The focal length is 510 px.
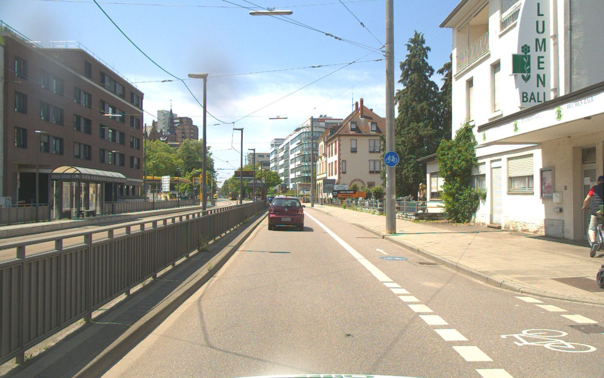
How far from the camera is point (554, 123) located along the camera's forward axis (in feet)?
41.3

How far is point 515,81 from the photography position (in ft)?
54.5

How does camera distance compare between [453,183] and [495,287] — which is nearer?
[495,287]

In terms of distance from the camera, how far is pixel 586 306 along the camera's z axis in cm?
720

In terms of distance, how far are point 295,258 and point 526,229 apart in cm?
1006

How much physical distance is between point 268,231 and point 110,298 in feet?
53.9

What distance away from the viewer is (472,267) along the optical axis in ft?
35.9

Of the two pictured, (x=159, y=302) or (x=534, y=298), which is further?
(x=534, y=298)

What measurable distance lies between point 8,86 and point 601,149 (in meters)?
44.0

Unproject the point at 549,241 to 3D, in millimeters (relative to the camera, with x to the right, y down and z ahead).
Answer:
(7361, 1608, 15450)

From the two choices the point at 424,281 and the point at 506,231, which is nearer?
the point at 424,281

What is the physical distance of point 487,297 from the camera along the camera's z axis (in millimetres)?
7716

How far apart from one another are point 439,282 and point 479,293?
1510 millimetres

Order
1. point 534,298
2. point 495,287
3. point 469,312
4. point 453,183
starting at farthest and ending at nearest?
point 453,183, point 495,287, point 534,298, point 469,312

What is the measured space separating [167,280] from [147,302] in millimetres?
1805

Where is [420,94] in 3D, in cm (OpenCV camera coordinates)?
(1051, -801, 4691)

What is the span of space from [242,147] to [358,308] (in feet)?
66.3

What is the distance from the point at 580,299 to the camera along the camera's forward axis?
7.68 metres

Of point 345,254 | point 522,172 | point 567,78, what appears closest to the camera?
point 345,254

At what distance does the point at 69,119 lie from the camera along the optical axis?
5401 cm

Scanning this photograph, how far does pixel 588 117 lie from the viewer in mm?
11211

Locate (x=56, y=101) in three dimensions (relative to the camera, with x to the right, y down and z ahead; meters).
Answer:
(-25.13, -8.01, 50.91)

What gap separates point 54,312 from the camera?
4689 mm
